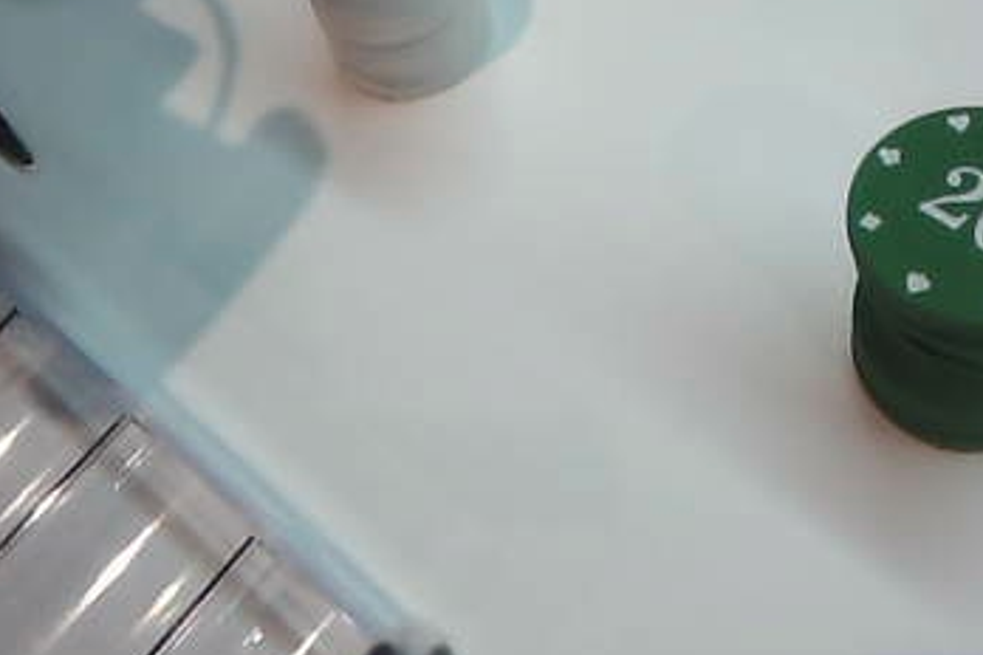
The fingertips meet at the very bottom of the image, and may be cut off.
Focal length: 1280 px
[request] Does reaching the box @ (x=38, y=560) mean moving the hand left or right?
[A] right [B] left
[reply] B
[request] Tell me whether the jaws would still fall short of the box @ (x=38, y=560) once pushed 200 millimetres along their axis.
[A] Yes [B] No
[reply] B
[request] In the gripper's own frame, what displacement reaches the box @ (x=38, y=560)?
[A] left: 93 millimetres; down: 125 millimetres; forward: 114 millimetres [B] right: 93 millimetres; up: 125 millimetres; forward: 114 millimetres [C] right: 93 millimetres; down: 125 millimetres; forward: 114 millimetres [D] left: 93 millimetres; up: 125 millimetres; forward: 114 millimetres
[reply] A
